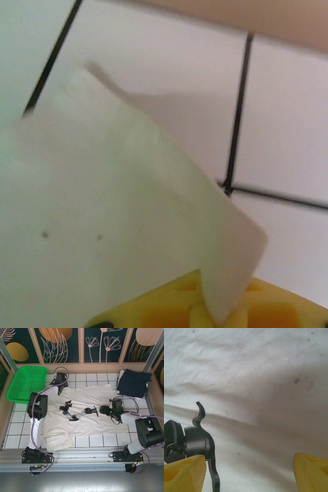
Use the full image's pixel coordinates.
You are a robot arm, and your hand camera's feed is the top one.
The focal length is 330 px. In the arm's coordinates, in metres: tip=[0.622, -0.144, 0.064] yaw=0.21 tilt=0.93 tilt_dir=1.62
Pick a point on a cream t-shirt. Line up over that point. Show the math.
Cream t-shirt: pixel (87, 242)
Spot straight below the gripper: (188, 299)
Gap right in the picture ~ -0.042 m
Gap up in the picture ~ 0.021 m
Picture right, in the arm's axes = (cos(yaw), sin(yaw)) = (cos(0.21), sin(0.21)) = (0.978, 0.208)
Picture up, in the arm's axes = (-sin(yaw), cos(yaw)) = (-0.208, 0.978)
Move = gap right * picture right + gap up * picture up = -0.042 * (0.978, 0.208) + 0.021 * (-0.208, 0.978) = (-0.045, 0.012) m
New position = tip + move = (0.622, -0.144) + (-0.045, 0.012) = (0.577, -0.132) m
Length of the move = sqrt((-0.045)**2 + 0.012**2) = 0.047 m
Already lined up (within 0.02 m)? 0.047 >= 0.02, so no
